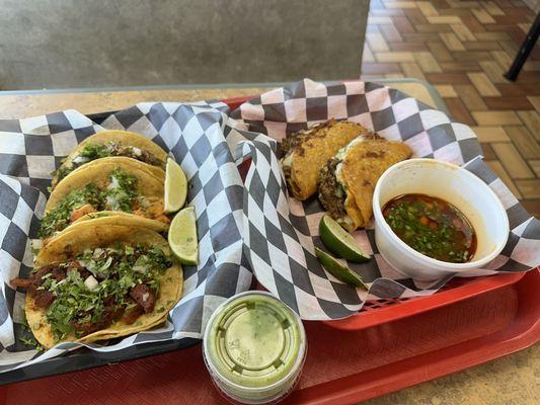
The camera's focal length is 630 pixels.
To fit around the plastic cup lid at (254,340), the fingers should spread 6.8 cm.
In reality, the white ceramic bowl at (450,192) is 11.9 cm wide.
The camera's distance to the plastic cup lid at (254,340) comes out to 44.3 cm.
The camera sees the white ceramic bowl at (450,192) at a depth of 55.8 cm.
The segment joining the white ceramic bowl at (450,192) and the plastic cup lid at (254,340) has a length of 23.2 cm.
